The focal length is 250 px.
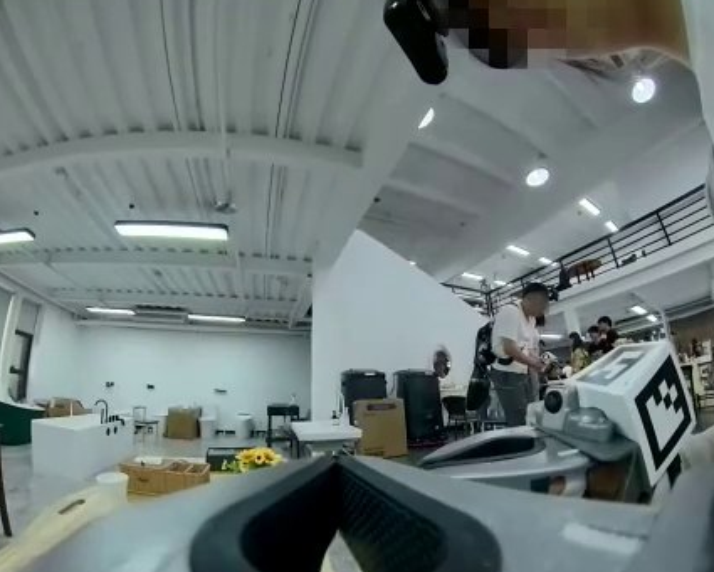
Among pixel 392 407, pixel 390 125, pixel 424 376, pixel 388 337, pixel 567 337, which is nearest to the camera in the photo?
pixel 390 125

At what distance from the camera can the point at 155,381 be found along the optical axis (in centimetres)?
428.0

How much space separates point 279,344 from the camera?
17.962 feet

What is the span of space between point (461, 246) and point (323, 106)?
7766 mm

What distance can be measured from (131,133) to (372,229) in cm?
641.5

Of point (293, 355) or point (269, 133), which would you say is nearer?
point (269, 133)

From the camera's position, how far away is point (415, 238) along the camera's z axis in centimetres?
804.8

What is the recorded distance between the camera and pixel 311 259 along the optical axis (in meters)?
3.67

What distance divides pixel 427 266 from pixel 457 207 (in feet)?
7.89

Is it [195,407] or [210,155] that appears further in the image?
[195,407]

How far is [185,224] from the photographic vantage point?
2121 mm

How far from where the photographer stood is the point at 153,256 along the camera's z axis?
2918 mm

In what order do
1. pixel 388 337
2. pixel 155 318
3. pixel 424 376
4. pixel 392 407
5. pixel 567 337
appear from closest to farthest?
pixel 392 407 < pixel 424 376 < pixel 388 337 < pixel 155 318 < pixel 567 337

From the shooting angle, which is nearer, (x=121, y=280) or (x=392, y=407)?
(x=392, y=407)

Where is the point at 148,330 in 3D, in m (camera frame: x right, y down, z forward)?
(-4.705, 0.859, 4.591)

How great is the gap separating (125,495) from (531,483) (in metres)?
0.58

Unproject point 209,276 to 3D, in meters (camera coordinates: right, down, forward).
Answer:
(-2.451, -0.217, 3.845)

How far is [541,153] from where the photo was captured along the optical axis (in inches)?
216.77

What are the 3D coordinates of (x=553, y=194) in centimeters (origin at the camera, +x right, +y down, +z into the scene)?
(537.0, -266.2, 609.6)

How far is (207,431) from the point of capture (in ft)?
13.95

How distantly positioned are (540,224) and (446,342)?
16.833ft

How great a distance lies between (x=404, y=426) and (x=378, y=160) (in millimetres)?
2749

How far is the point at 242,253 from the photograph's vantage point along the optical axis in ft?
10.91
